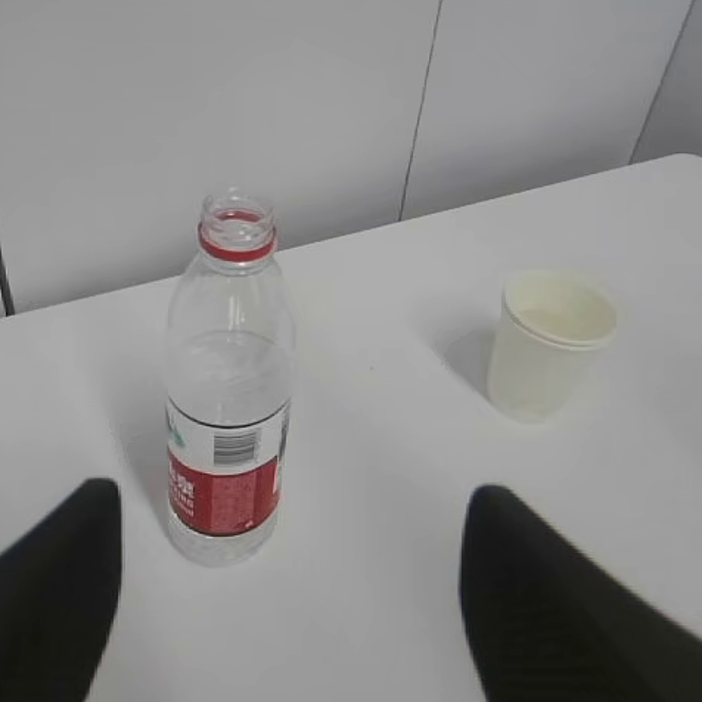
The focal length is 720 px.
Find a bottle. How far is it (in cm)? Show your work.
Location: (230, 394)
Edge pixels: (164, 377), (291, 377)
Size in the image = 291 - 164 = 127 px
Physical size ~ 5.8 cm
Depth = focal length * physical size / size in the image = 720 * 5.8 / 127 = 32.9 cm
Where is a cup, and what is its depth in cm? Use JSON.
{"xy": [550, 347], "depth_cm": 45.6}
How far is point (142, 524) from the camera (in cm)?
42.4
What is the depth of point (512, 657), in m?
0.098
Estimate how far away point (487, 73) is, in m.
0.697
